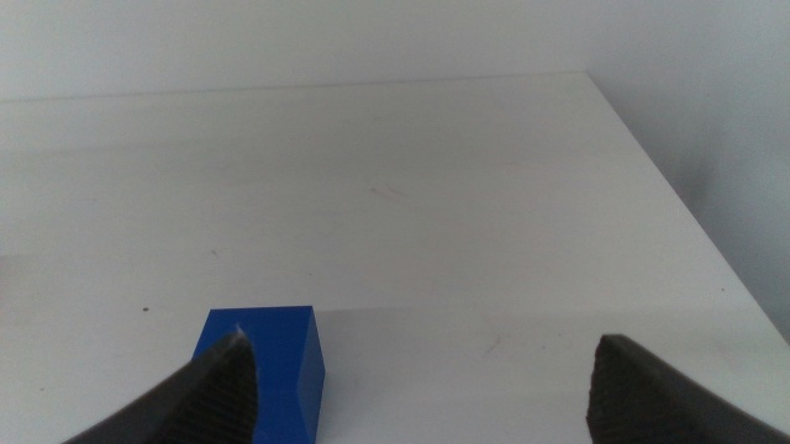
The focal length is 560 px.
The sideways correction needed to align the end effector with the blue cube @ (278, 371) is 59 millimeters to the left.
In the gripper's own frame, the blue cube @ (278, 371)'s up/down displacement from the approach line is 78 millimeters down.
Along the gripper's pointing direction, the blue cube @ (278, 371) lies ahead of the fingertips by 109 millimeters.
